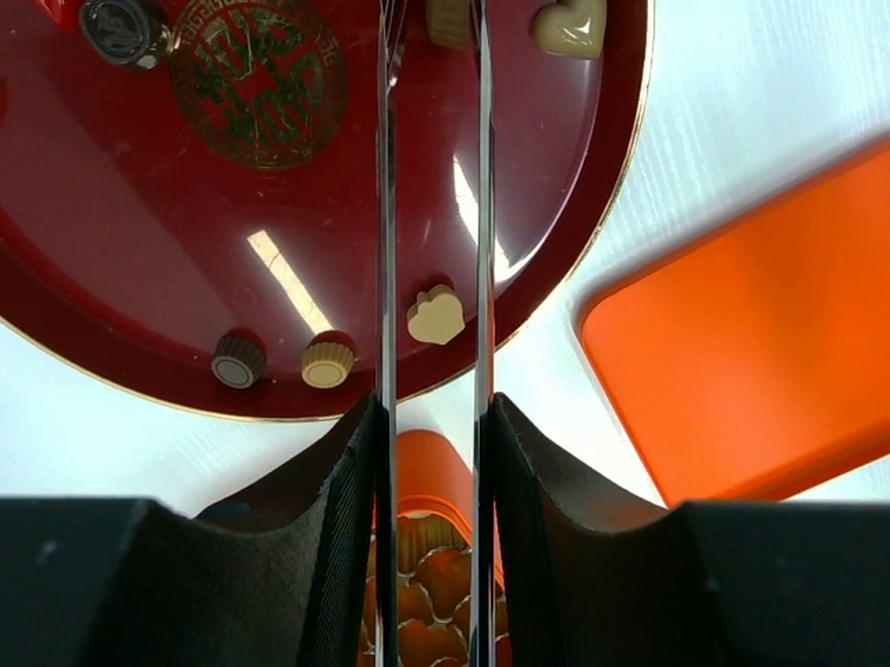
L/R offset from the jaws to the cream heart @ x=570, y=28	5.2 centimetres right
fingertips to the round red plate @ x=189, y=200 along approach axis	11.7 centimetres
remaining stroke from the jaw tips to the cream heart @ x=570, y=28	14.0 centimetres
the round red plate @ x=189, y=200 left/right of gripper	left
